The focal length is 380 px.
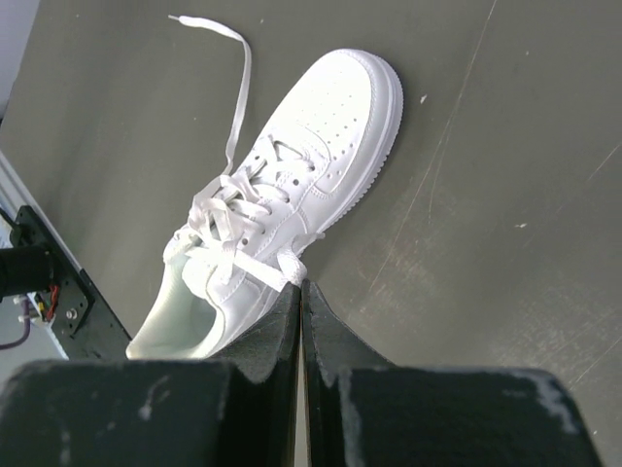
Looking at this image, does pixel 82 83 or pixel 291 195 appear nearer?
pixel 291 195

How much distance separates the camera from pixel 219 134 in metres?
0.37

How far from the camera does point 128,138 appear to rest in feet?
1.44

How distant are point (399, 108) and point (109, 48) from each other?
0.37 m

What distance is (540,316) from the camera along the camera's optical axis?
0.25 meters

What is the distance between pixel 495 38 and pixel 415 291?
185 millimetres

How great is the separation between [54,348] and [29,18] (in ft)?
1.52

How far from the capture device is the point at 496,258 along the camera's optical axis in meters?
0.26

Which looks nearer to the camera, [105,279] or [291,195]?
[291,195]

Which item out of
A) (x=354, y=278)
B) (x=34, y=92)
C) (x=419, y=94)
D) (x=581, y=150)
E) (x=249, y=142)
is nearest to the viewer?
(x=581, y=150)

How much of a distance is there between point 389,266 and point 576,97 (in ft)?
0.54

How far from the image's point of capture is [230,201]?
0.851 ft

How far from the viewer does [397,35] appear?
0.28 metres

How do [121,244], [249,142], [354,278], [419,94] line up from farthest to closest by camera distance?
[121,244]
[249,142]
[354,278]
[419,94]

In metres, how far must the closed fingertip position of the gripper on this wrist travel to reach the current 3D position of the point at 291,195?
0.11

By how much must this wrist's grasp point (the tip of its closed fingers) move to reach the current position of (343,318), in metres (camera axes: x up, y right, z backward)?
(-0.049, 0.031, -0.173)

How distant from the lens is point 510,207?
0.842ft

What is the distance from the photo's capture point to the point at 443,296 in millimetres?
282

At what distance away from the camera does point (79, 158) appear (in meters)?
0.49

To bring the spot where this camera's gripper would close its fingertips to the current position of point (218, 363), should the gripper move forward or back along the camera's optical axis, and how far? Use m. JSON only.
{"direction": "back", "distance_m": 0.115}

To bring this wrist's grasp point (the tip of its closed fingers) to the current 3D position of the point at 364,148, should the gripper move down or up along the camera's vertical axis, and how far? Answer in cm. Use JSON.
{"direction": "up", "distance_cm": 8.0}

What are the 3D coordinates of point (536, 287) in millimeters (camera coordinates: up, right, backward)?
(-34, 151, -252)

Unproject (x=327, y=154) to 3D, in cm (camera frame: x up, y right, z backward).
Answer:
(5.4, 1.1, -25.0)

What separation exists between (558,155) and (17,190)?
27.04 inches

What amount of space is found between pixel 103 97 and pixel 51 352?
36.8 cm

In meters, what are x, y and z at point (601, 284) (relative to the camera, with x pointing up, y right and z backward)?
(-0.030, 0.182, -0.235)
